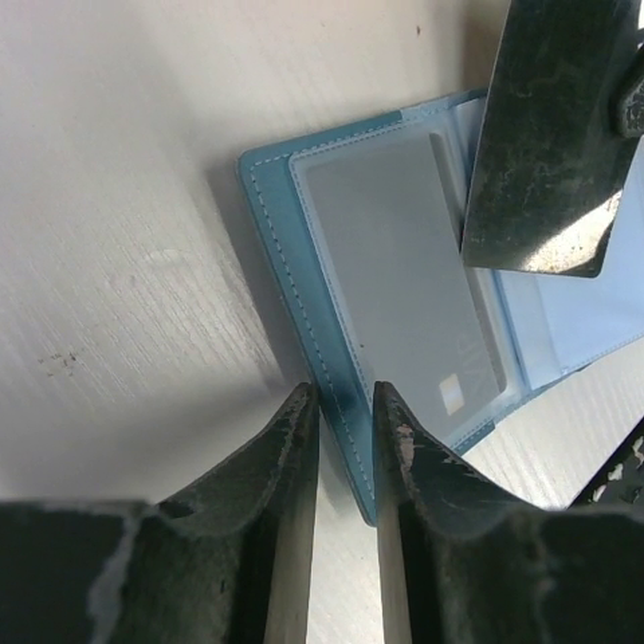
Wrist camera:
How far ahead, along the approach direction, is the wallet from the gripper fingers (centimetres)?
about 2.9 cm
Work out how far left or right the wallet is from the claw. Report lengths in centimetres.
3.9 cm right
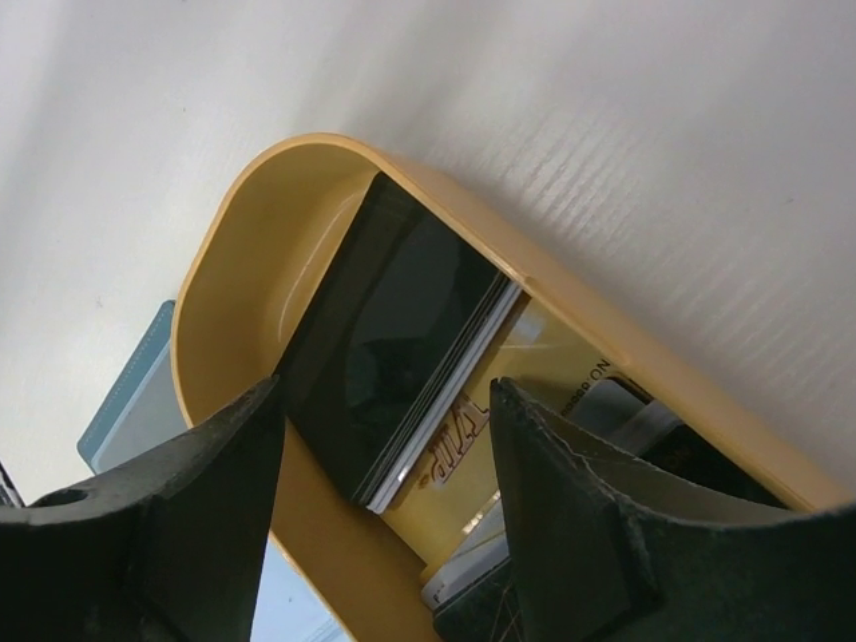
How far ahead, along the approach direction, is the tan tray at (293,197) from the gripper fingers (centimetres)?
about 5.3 cm
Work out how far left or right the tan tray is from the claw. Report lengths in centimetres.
2.7 cm left
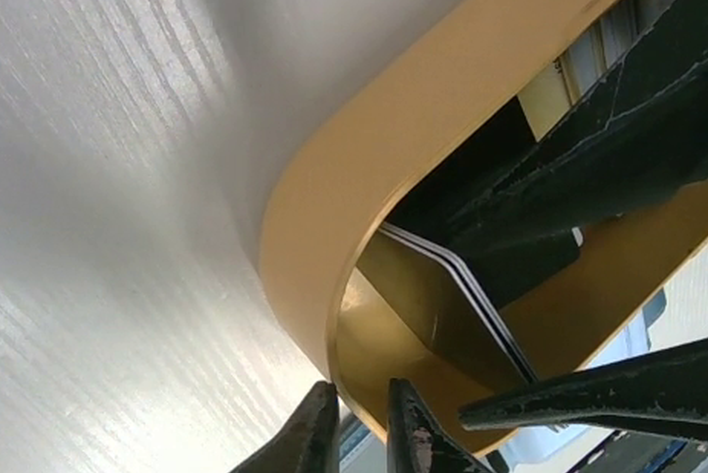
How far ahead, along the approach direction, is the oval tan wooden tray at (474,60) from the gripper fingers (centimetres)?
about 4.3 cm
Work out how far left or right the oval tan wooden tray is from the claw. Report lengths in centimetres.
2.4 cm right
